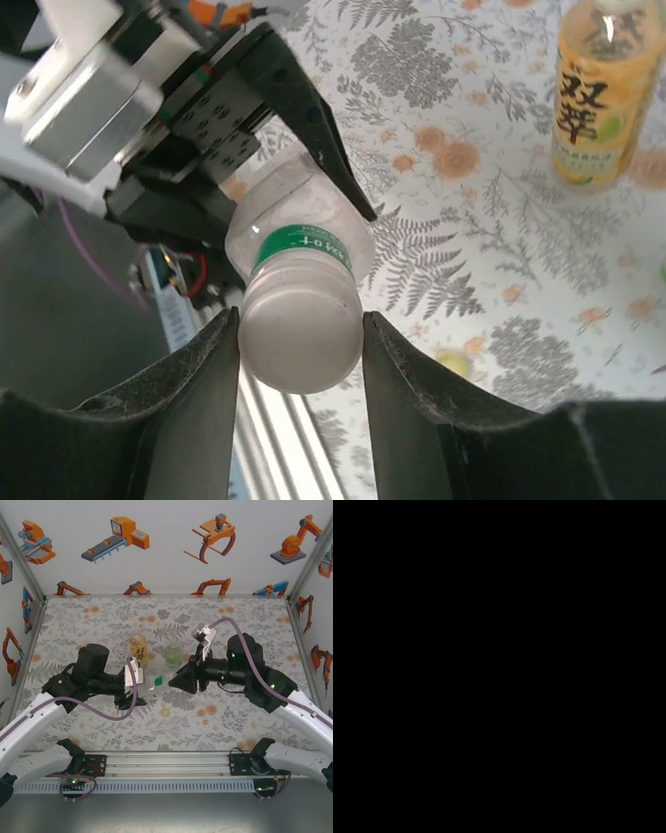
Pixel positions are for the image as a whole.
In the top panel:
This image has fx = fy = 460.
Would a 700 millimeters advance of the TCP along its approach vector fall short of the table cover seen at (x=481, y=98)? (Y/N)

N.

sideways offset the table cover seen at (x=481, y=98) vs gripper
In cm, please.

18.6 right

